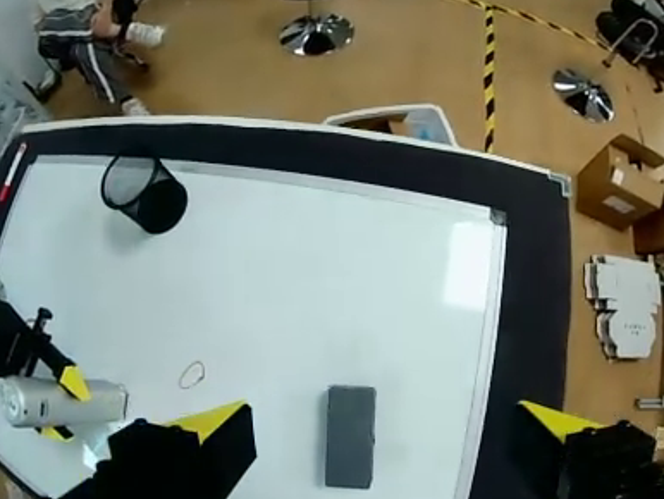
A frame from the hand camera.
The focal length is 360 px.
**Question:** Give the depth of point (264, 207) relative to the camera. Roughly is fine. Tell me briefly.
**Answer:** Its depth is about 46cm.

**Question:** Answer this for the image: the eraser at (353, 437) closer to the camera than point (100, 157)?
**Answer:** Yep

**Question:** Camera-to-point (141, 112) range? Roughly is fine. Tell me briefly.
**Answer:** It's about 150cm away.

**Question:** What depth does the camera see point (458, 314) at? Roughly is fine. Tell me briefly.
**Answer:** Maybe 40cm.

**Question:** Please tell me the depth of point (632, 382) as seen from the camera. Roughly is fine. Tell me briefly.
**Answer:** Close to 100cm.

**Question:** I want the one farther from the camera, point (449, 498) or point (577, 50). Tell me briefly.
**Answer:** Point (577, 50), it's more distant.

